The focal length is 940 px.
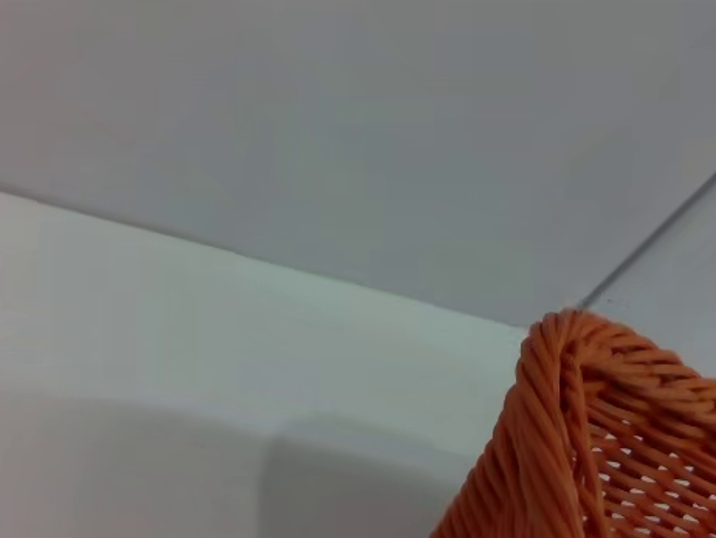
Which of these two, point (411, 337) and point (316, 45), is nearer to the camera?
point (316, 45)

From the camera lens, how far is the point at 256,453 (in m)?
0.36

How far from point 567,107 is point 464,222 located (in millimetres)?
71

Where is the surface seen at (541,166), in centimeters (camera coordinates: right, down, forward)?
(7.6, -4.2, 39.5)

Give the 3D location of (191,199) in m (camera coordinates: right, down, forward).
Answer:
(-0.068, -0.028, 0.382)

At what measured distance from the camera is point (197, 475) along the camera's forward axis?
0.34 metres

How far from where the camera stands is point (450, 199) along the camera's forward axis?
40.3 centimetres

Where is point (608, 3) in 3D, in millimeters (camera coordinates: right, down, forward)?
(86, -91, 332)

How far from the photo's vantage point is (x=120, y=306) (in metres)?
0.38

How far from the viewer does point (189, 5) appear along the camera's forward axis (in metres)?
0.31

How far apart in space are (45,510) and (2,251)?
109 millimetres

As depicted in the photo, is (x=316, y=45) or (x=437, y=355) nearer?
(x=316, y=45)

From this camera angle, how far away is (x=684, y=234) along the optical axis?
0.44m

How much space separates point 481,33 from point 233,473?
0.18m

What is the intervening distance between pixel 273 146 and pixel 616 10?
0.436 feet

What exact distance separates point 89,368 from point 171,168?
0.08 meters

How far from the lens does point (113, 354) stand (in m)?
0.36

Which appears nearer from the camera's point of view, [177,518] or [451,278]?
[177,518]

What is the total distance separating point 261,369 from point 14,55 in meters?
0.16

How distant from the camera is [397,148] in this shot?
37.4 centimetres

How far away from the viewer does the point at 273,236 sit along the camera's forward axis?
0.41 meters
